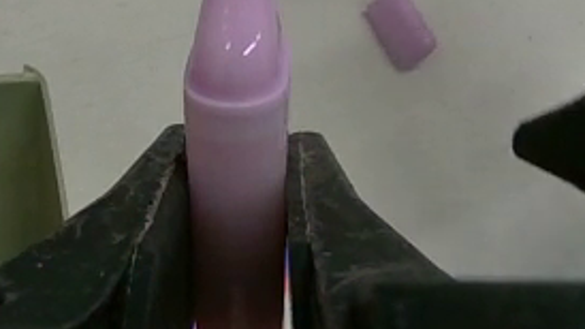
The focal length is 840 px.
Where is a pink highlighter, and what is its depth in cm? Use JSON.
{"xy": [238, 63], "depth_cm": 11.0}
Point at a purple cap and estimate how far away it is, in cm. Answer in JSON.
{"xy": [404, 35], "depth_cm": 44.2}
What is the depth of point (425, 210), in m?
0.419
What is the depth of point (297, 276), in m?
0.083
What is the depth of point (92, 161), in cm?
37.8
